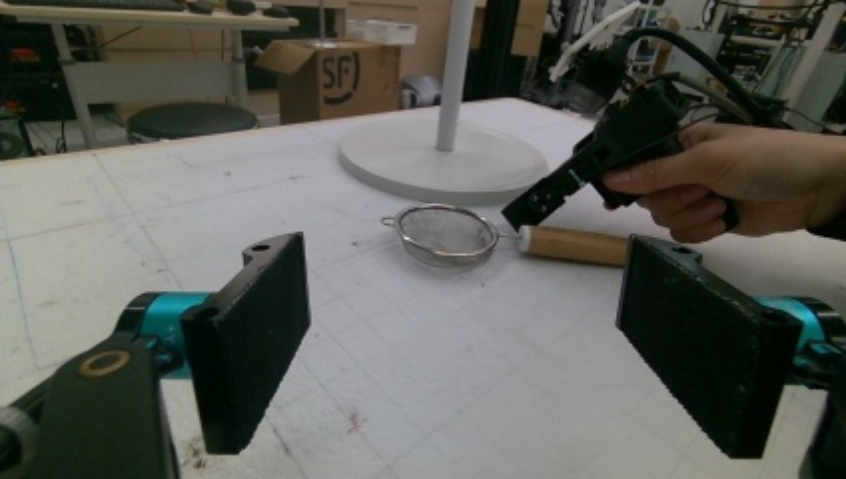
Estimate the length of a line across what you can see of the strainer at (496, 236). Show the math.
True size ≈ 14.7 cm
Edges: (400, 236), (613, 236)
Apparent size = 613 − 400 = 213 px
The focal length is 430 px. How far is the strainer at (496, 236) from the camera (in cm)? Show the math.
Distance from the camera = focal length × true size / apparent size = 430 × 14.7 / 213 = 29.7 cm
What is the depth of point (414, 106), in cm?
254.5
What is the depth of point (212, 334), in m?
0.067
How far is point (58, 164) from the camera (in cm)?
35.0
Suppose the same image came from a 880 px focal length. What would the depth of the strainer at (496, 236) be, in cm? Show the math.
Distance from the camera = focal length × true size / apparent size = 880 × 14.7 / 213 = 60.7 cm
